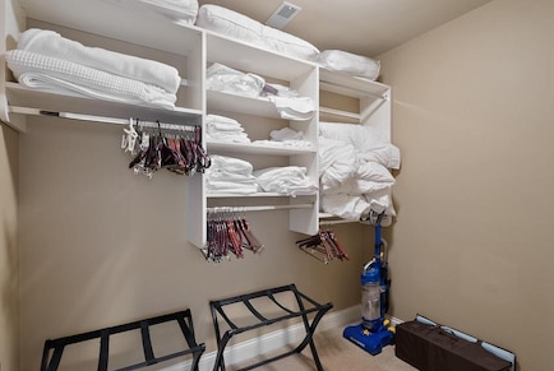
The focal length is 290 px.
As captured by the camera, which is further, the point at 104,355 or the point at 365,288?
the point at 365,288

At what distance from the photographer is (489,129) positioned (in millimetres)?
1801

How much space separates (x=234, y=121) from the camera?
6.04 ft

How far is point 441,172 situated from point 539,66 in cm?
85

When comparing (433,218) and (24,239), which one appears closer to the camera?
(24,239)

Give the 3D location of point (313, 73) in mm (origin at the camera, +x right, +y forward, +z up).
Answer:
(276, 2071, 794)

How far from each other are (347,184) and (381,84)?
914mm

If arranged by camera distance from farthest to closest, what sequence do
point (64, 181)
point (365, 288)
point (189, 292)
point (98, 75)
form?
point (365, 288), point (189, 292), point (64, 181), point (98, 75)

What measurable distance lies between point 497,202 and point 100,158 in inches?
95.3

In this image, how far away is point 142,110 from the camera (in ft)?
5.42

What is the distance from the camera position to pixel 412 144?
2.31m

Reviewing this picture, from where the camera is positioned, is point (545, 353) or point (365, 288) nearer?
point (545, 353)

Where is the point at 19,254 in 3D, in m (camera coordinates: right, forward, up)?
(-1.25, 1.59, -0.34)

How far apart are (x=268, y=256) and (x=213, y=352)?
74 centimetres

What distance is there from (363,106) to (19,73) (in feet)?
7.62

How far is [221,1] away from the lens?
1957 millimetres

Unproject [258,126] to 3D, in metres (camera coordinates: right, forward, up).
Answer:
(-0.12, 2.24, 0.44)

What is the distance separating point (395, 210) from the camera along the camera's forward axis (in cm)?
245

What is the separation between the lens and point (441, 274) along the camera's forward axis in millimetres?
2091

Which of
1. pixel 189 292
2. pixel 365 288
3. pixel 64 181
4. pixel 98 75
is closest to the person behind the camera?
pixel 98 75

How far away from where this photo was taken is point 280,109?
75.9 inches

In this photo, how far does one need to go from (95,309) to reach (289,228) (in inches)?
51.5

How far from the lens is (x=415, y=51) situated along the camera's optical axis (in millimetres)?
2280
